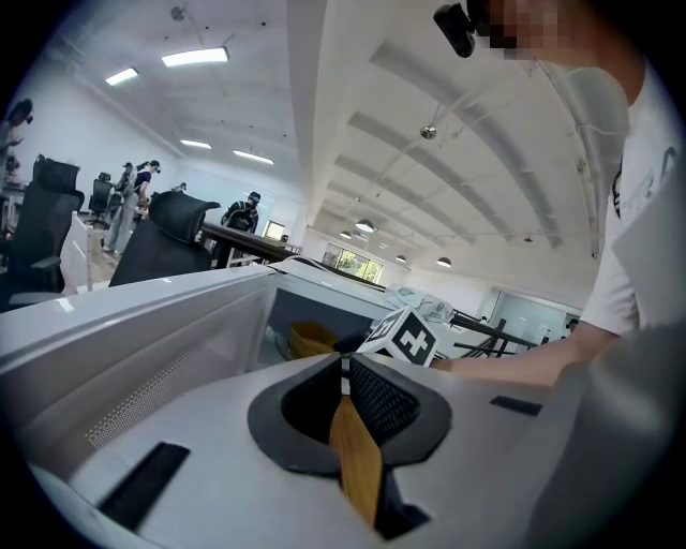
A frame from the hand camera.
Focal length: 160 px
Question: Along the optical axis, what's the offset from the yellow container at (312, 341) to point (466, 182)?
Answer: ~2.40 metres

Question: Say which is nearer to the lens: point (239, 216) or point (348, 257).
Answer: point (239, 216)

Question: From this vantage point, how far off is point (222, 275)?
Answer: ~0.14 metres

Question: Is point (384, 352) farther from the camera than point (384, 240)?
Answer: no

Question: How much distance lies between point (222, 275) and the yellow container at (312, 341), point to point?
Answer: ~0.38 metres

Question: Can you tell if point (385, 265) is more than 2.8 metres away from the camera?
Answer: yes

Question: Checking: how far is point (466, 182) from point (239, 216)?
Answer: ~4.36 metres

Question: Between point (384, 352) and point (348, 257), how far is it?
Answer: ~6.09 metres

